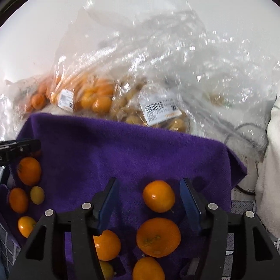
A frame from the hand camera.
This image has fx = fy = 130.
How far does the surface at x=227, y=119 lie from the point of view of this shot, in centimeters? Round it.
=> 17
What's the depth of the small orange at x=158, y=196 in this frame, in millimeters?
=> 114
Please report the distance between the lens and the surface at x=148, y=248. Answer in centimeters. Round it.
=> 9
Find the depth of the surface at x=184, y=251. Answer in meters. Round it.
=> 0.09
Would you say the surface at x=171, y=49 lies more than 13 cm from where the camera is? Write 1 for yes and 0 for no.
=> 1
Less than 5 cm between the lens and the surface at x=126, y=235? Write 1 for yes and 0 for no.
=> 0
